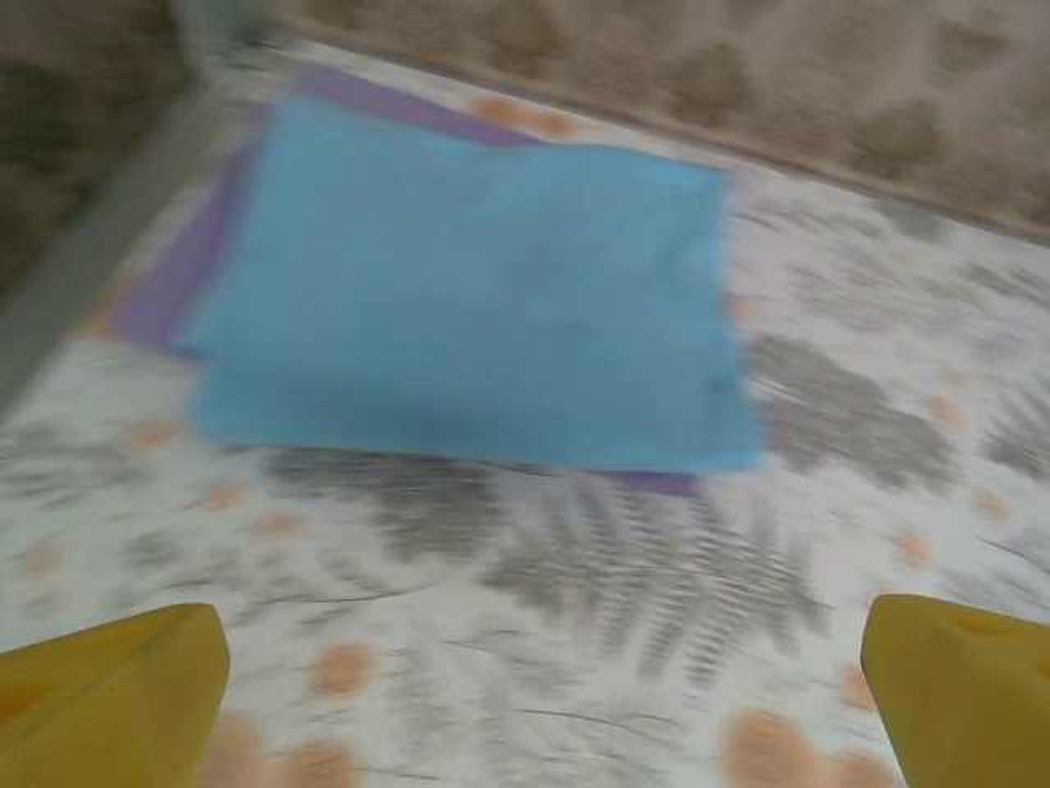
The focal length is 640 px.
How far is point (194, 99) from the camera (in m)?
0.429
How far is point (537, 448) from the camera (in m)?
0.279
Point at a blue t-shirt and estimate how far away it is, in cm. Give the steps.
Position in the image: (476, 304)
Endpoints: (220, 267), (728, 303)
Size in the image = sqrt((728 - 220)**2 + (303 - 267)**2) = 509 px
Physical size ~ 25.0 cm
Distance from the camera = focal length * physical size / size in the image = 640 * 25.0 / 509 = 31.4 cm
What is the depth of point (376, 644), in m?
0.258
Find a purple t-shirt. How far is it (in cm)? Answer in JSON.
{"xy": [178, 276], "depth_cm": 30.8}
